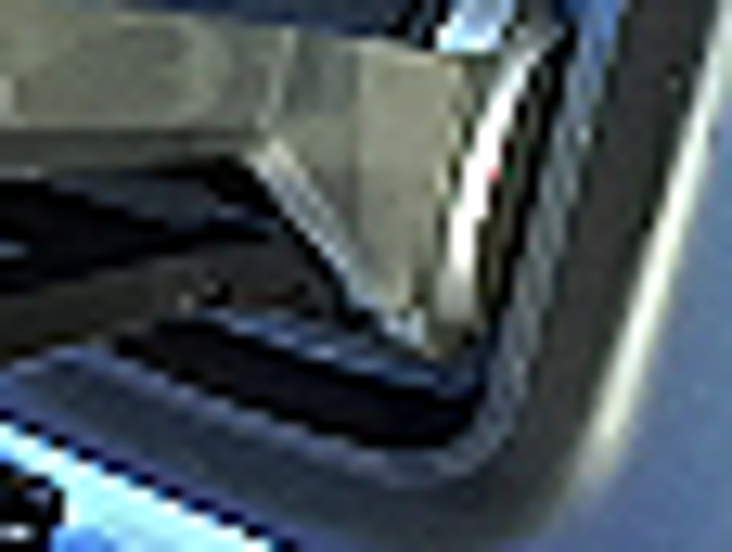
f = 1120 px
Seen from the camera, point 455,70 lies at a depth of 12.3 inches.
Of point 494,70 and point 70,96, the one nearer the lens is point 70,96.
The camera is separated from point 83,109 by 7.3 inches.
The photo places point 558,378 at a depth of 15.4 inches.
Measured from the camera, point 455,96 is 12.4 inches away.
